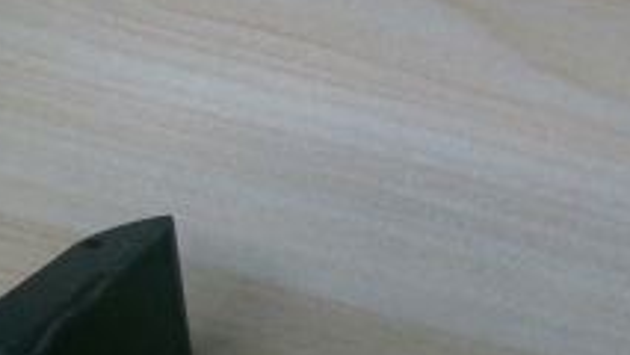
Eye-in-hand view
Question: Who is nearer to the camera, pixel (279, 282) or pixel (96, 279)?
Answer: Pixel (96, 279)

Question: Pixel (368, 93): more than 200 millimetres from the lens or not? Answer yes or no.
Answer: No

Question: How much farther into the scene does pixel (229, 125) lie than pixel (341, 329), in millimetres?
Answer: 22 millimetres

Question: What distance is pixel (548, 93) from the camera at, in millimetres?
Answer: 115 millimetres

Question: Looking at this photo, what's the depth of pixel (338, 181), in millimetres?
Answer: 113 millimetres

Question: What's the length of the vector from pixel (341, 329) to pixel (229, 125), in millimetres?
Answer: 44 millimetres

